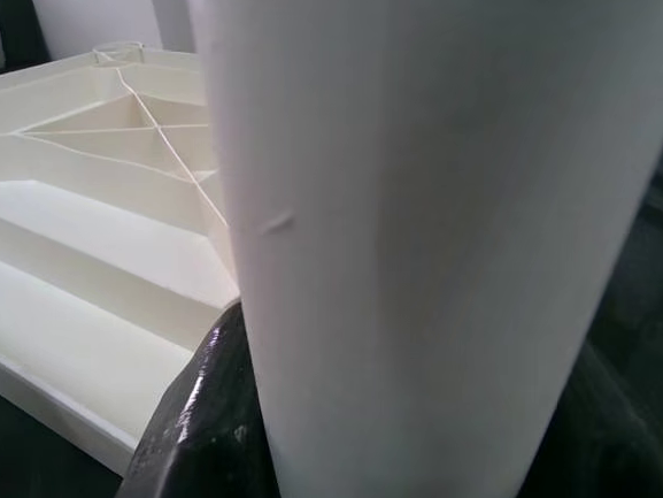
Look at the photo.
[request] Looking at this photo, what's the depth of the spot at column 255, row 408 in centimeters?
[reply] Close to 6.0 cm.
[request] Say which is more distant from the camera: the spot at column 648, row 361 or the spot at column 480, row 82.
[reply] the spot at column 648, row 361
[request] How much extra depth does the spot at column 625, row 330 have over the spot at column 359, row 160 in centimeters?
[reply] About 14.4 cm further away.
[request] How distant is the spot at column 642, row 40 from the spot at column 382, row 182 in centimeters?
[reply] It's about 2.8 cm.
[request] What is the true 3D distance from the spot at column 359, row 160 to the spot at column 480, row 82 in centimeters?
[reply] roughly 1.3 cm
[request] Does the spot at column 642, row 40 fall at a range of less than 3 cm from the camera? (yes/no)
[reply] No.
